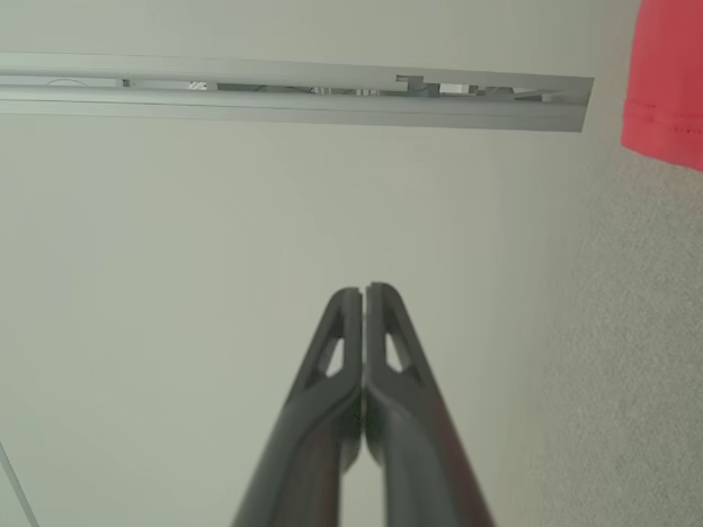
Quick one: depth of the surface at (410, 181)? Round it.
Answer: About 61cm from the camera.
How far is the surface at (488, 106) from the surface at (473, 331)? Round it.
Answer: They're about 29cm apart.
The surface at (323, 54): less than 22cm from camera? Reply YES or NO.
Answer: NO
